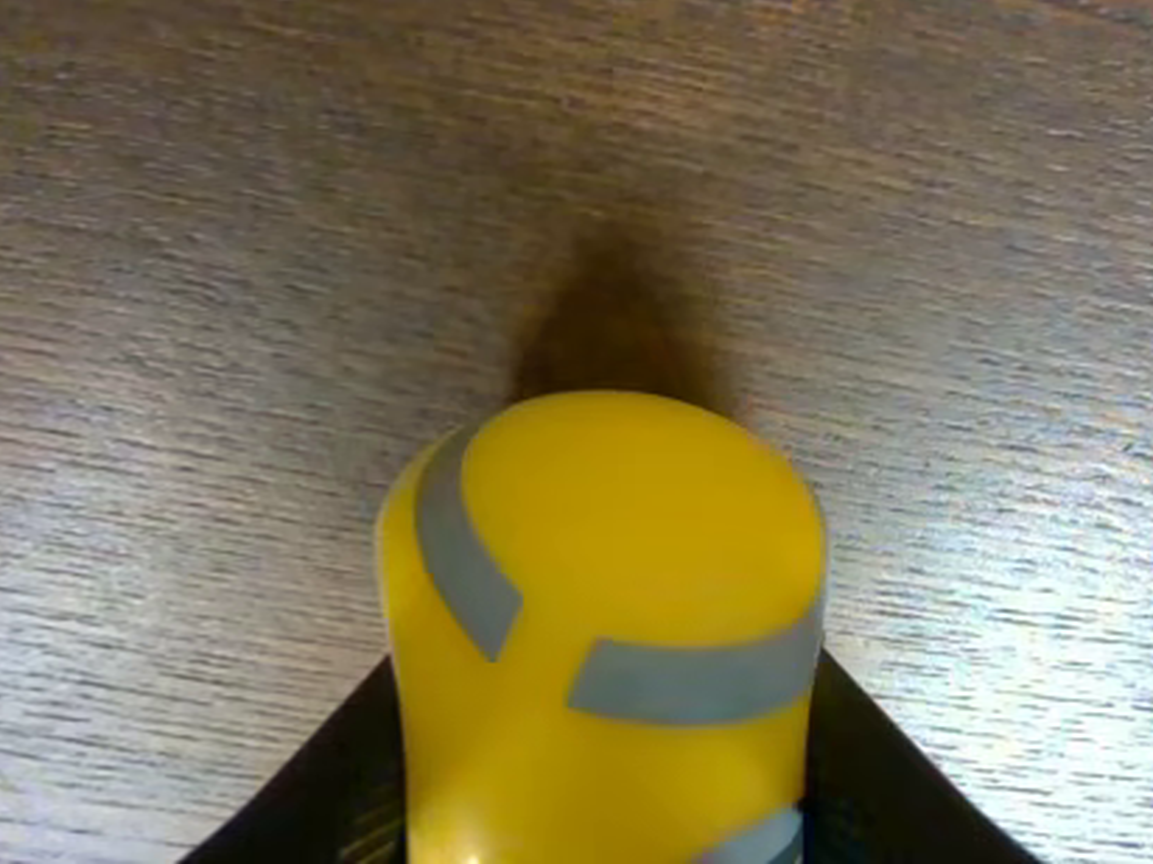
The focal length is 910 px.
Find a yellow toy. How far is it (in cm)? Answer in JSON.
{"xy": [603, 529], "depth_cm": 7.9}
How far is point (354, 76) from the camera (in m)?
0.10
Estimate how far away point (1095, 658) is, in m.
0.13
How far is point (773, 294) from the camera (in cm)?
11.2
